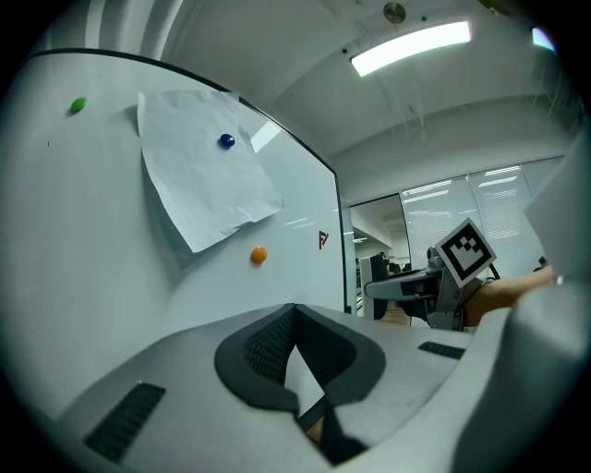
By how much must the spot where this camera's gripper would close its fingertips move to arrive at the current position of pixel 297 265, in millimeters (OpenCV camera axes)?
(-4, 16, 217)

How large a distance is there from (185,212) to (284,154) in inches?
11.70

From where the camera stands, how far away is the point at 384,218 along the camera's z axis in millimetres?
2367

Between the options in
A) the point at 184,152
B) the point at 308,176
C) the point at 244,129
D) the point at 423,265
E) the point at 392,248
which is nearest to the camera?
the point at 184,152

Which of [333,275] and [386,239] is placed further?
[386,239]

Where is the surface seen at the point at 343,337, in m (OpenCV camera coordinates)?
(0.024, 0.052, 0.061)

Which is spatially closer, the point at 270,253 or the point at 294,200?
the point at 270,253

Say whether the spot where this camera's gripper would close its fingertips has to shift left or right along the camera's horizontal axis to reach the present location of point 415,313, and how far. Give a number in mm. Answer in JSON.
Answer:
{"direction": "right", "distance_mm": 190}

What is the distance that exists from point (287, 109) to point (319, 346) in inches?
102.08

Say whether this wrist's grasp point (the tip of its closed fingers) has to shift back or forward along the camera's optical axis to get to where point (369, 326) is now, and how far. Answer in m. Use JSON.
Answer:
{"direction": "back", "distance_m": 0.044}

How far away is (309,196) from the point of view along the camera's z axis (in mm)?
406

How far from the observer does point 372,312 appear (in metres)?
0.20

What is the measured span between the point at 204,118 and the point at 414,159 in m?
2.81

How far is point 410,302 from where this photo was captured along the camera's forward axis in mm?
177

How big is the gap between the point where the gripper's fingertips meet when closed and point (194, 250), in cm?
13.5

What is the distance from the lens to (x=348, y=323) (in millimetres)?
72

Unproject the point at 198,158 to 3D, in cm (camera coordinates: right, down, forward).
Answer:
(-15.9, -12.8, 18.3)

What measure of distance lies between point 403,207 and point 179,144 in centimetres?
259.8

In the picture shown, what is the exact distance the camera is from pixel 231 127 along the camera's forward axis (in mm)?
232

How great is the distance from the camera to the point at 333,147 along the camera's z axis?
2.48m

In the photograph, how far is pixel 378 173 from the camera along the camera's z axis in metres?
2.16

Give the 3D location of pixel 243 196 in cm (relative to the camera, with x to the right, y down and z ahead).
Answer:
(-9.4, -7.2, 23.6)

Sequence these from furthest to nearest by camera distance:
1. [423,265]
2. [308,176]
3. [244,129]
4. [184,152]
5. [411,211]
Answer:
1. [411,211]
2. [423,265]
3. [308,176]
4. [244,129]
5. [184,152]

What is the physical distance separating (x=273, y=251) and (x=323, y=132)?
271.3 centimetres

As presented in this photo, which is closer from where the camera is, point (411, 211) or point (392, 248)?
point (411, 211)

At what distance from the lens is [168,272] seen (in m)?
0.14

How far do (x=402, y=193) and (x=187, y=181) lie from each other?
264.6 centimetres
